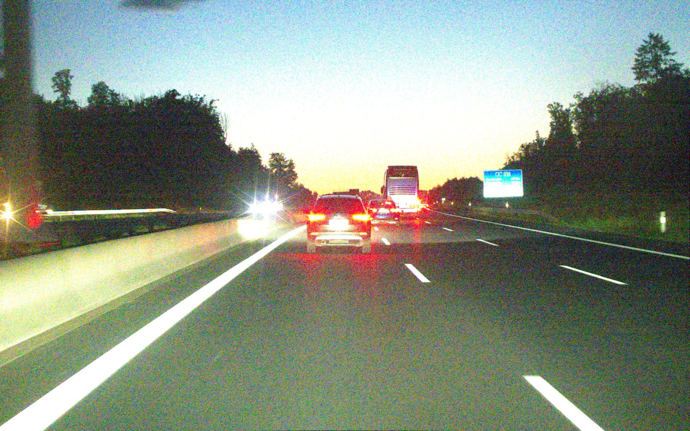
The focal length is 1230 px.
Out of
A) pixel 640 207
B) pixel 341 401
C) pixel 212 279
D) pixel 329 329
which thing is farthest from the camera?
pixel 640 207

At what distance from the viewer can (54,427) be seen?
8144 mm

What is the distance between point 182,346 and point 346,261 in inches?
664

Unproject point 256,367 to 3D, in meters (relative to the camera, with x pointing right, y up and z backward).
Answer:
(-0.78, -1.41, -11.15)

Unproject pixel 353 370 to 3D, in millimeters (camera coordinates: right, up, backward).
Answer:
(94, -1419, -11006)

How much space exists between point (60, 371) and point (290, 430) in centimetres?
333

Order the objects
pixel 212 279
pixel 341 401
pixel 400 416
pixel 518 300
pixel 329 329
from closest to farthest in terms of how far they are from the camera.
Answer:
pixel 400 416 < pixel 341 401 < pixel 329 329 < pixel 518 300 < pixel 212 279

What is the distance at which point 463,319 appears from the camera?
51.7 ft

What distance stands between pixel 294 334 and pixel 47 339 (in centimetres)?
269

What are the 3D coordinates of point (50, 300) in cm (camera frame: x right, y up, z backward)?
(-333, -101, -1402)

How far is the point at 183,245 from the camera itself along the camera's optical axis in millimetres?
25849

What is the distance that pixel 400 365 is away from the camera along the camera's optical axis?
11361mm

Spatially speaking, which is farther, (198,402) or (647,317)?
(647,317)

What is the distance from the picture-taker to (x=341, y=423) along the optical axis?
27.5 feet

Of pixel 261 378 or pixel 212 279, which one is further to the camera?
pixel 212 279

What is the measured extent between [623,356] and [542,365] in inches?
50.0

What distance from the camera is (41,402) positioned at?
909 cm

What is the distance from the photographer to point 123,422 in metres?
8.40

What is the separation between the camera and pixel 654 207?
64.0 metres

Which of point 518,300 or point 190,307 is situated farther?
point 518,300

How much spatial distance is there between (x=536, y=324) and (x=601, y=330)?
967mm

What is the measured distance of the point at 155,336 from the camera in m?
13.5

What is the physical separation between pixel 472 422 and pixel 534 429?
470 millimetres
